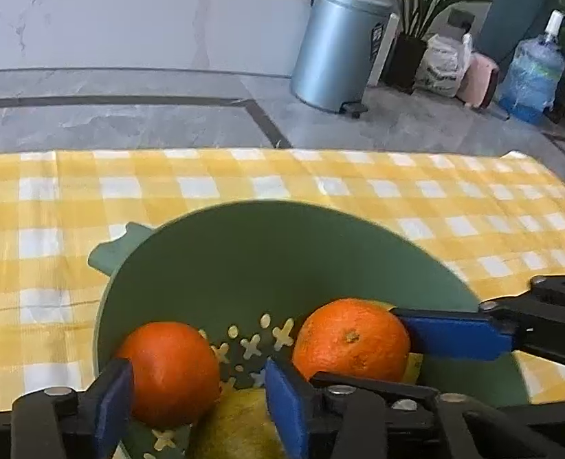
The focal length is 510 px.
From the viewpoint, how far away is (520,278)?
0.439 meters

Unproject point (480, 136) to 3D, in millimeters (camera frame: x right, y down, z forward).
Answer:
(800, -369, 1931)

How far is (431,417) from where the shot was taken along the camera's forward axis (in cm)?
9.7

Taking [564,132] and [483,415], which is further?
[564,132]

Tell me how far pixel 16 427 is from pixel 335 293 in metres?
0.230

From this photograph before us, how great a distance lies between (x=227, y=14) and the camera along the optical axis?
1524 millimetres

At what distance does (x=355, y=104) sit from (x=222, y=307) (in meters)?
1.468

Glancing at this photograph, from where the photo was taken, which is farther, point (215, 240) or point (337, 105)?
point (337, 105)

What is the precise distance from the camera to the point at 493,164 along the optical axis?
632 mm

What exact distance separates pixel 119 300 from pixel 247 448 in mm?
78

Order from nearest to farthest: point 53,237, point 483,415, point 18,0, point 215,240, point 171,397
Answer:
1. point 483,415
2. point 171,397
3. point 215,240
4. point 53,237
5. point 18,0

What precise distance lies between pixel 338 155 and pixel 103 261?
0.347m

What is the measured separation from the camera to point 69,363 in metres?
0.247

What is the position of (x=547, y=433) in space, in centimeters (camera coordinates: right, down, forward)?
(7.2, 5.2, 11.5)

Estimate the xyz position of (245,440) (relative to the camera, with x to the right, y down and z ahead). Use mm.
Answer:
(-12, 77, 177)

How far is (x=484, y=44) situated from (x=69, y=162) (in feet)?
8.199

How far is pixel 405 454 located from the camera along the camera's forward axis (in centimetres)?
9.5

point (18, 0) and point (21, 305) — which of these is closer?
point (21, 305)

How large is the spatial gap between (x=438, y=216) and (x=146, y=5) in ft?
4.113

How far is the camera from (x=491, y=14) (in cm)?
226.8

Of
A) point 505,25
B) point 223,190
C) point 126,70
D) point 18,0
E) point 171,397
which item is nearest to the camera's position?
point 171,397

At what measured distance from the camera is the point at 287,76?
1765 mm

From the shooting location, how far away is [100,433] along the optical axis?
0.301ft
